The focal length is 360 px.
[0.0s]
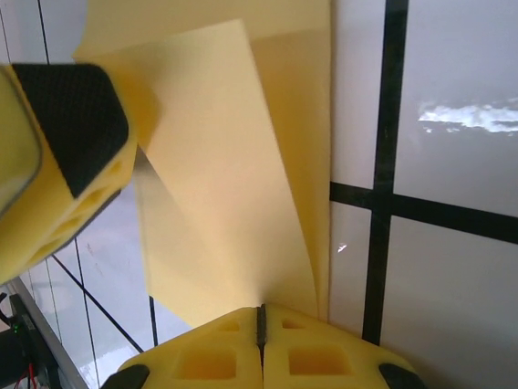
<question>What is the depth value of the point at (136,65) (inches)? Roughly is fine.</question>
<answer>The point at (136,65) has a depth from the camera of 4in.</answer>
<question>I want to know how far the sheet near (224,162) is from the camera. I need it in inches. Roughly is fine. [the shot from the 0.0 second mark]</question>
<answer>The sheet near (224,162) lies at roughly 3in from the camera.</answer>
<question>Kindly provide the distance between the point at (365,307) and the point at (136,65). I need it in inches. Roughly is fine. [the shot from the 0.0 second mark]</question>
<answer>The point at (365,307) and the point at (136,65) sit about 4in from each other.</answer>
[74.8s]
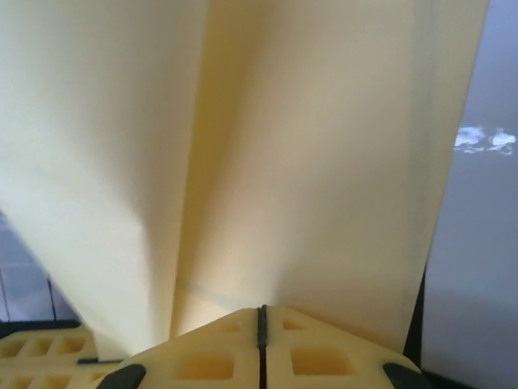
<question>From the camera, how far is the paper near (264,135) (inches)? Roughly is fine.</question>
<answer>Along the camera's viewing axis, the paper near (264,135) is 4in out.</answer>
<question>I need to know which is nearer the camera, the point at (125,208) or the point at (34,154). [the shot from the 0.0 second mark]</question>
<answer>Of the two, the point at (125,208) and the point at (34,154), the one nearest the camera is the point at (34,154).</answer>
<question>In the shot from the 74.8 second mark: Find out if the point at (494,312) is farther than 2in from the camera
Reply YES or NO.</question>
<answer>YES</answer>
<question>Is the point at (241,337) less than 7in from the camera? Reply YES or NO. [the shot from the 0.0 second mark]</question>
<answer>YES</answer>
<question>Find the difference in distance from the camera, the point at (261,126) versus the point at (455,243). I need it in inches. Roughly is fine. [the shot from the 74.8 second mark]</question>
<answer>From the viewpoint, the point at (261,126) is farther than the point at (455,243) by approximately 1in.</answer>
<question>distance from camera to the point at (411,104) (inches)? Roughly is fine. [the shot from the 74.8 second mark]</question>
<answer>The distance between the lens and the point at (411,104) is 3in.</answer>
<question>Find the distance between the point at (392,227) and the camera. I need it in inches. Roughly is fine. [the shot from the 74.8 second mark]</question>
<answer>The depth of the point at (392,227) is 3in.</answer>
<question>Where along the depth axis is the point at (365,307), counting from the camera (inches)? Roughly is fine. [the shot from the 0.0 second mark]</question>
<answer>The depth of the point at (365,307) is 3in.</answer>
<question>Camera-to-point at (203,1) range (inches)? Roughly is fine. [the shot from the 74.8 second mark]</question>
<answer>The depth of the point at (203,1) is 4in.</answer>
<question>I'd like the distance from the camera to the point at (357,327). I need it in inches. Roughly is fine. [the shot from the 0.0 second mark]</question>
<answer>The point at (357,327) lies at roughly 3in from the camera.</answer>
